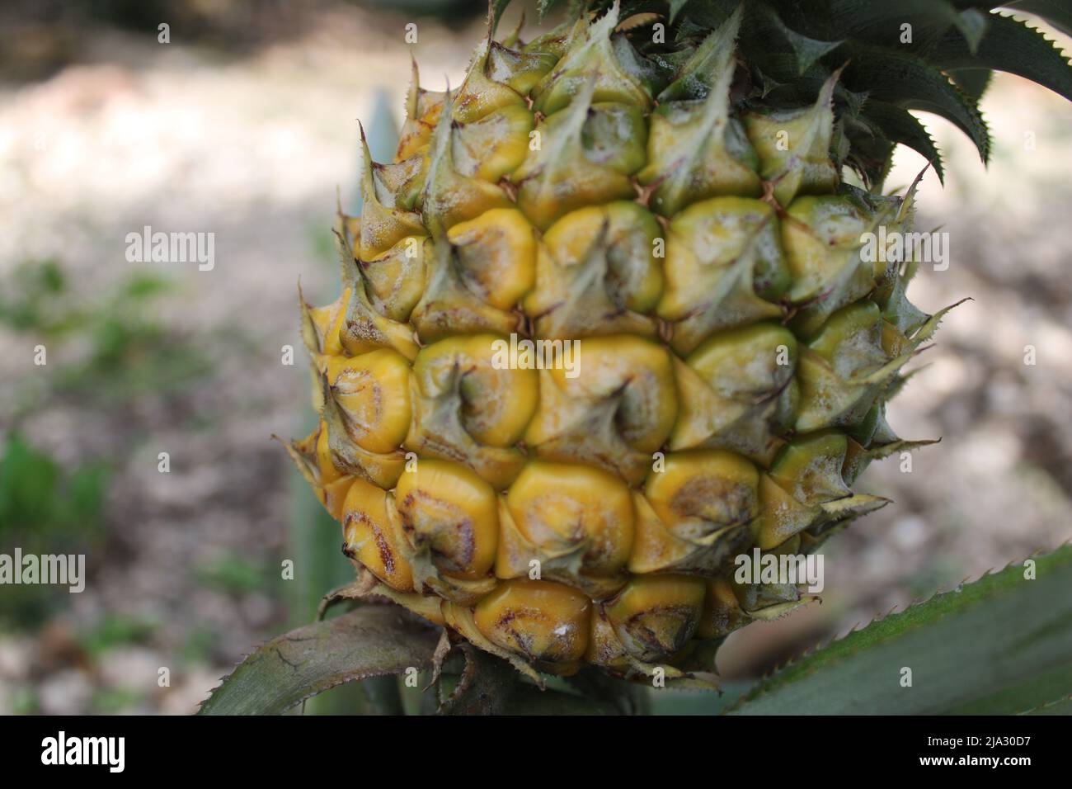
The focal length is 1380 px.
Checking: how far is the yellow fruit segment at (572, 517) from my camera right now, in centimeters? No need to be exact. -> It's 26 cm away.
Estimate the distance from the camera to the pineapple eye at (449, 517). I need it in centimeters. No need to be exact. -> The pineapple eye at (449, 517) sits about 27 cm away.
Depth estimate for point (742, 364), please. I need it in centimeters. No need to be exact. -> Estimated at 26 cm.
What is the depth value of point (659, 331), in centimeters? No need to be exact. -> Roughly 27 cm.
